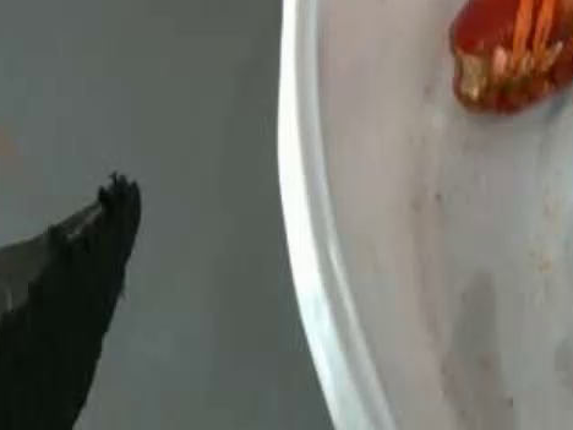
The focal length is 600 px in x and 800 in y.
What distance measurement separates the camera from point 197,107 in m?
0.210

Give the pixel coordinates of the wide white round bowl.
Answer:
(387,167)

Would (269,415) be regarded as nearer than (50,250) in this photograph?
No

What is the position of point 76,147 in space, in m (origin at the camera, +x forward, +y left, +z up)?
(0.216, 0.073, 0.018)

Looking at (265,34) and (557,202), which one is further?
(265,34)

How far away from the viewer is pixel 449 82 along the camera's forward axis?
0.600 feet

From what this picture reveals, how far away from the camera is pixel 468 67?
17.6 cm

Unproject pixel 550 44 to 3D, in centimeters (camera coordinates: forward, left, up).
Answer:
(17.0, -7.9, 3.8)

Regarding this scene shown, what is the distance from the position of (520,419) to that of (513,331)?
0.75 inches

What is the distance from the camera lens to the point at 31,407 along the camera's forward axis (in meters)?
0.087

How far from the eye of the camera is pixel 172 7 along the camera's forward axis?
0.222 meters

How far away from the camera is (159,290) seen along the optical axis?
0.646ft

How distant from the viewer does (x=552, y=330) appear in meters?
0.168

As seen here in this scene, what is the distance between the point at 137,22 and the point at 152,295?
0.257ft

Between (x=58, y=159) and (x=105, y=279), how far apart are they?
0.397 feet

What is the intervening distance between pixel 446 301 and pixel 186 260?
3.30 inches

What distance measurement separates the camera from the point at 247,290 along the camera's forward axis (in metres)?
0.191

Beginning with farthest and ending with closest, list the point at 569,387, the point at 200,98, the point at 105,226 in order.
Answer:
the point at 200,98, the point at 569,387, the point at 105,226
